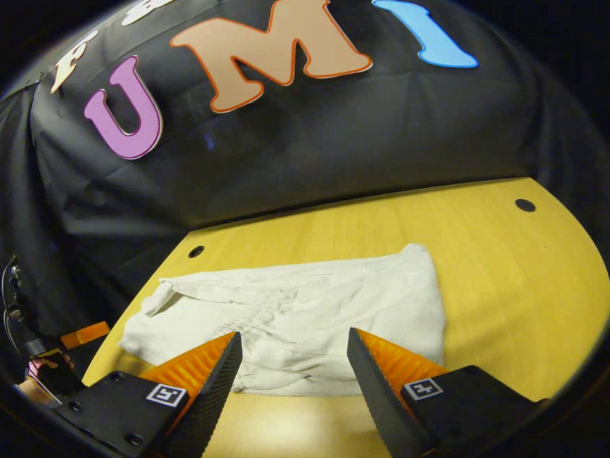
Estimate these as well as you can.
What is the distance between the camera and the spot at pixel [363, 191]?
A) 0.51 metres B) 0.25 metres
Answer:
A)
When you look at this photo, can you tell me which of the two, the spot at pixel [135, 153] or the spot at pixel [428, 335], is positioned farther away from the camera that took it?
A) the spot at pixel [428, 335] B) the spot at pixel [135, 153]
Answer:
B)
what is distance between the spot at pixel [135, 153] and the spot at pixel [247, 162]
A) 0.30 metres B) 0.62 metres C) 0.43 metres
Answer:
A)
How far away does the spot at pixel [434, 274] sit from the point where this was shot?
A) 0.24 metres B) 0.14 metres
Answer:
A)
From the camera, how far is the spot at pixel [280, 379]?
A) 0.43 metres B) 0.21 metres
Answer:
B)
In this picture, how far from the camera is the spot at pixel [374, 229]?
A) 0.43 metres B) 0.86 metres C) 0.21 metres
Answer:
A)
Let me know whether the spot at pixel [247, 162] is farther from the camera than 0.3 metres.
A) Yes B) No
Answer:
A)
distance the spot at pixel [434, 274] and the spot at pixel [280, 379]
A) 0.24 metres B) 0.07 metres C) 0.04 metres D) 0.13 metres
Answer:
A)
